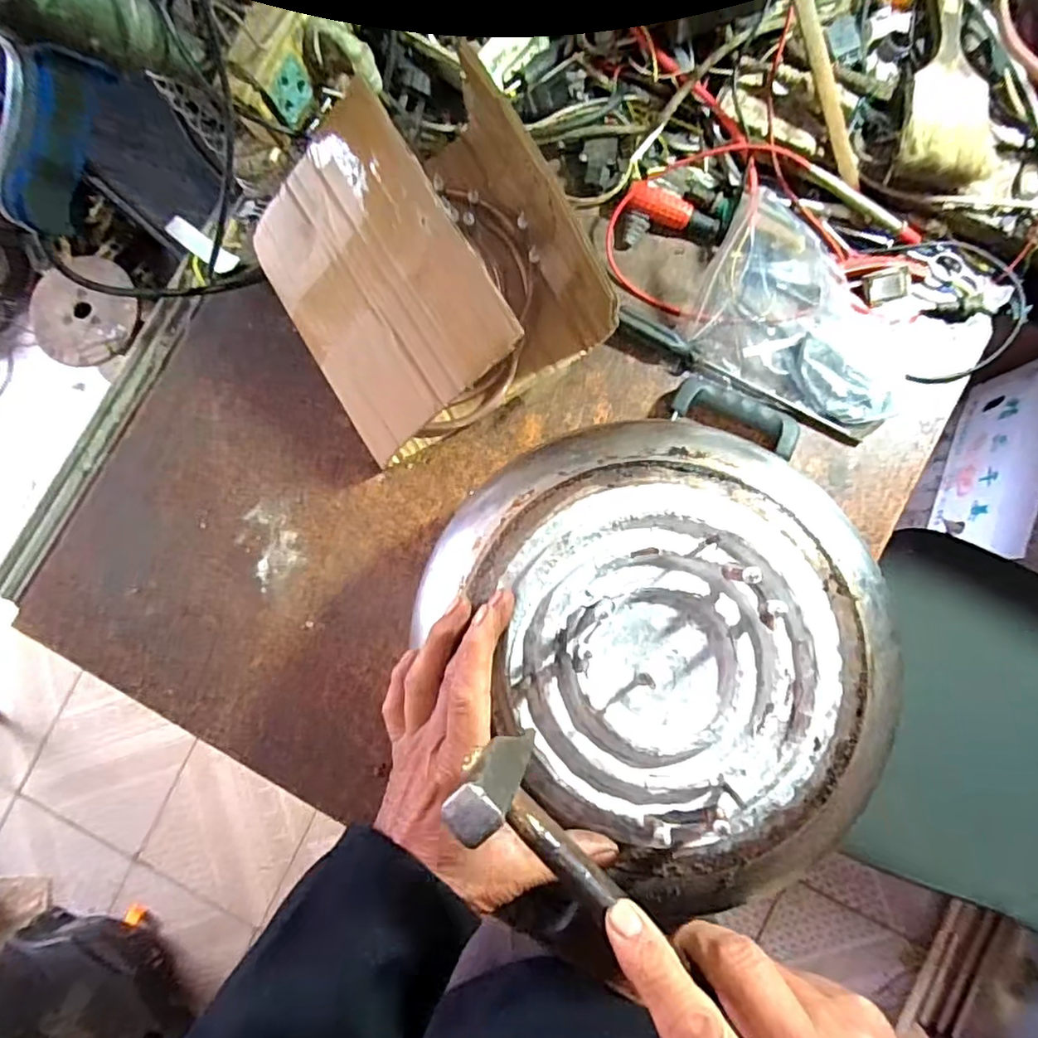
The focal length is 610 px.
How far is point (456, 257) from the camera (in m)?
0.382
